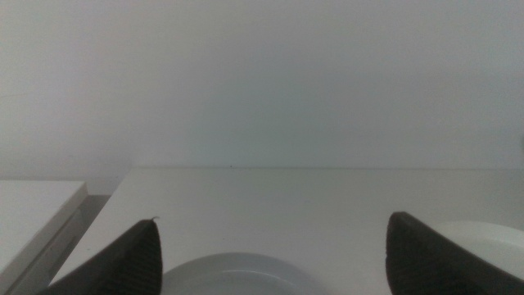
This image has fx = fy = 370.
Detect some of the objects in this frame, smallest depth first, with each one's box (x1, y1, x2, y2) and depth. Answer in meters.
white plate: [161, 253, 325, 295], 0.401 m
white plate: [434, 221, 524, 279], 0.452 m
white furniture: [0, 181, 88, 295], 0.493 m
white furniture: [57, 169, 524, 295], 0.497 m

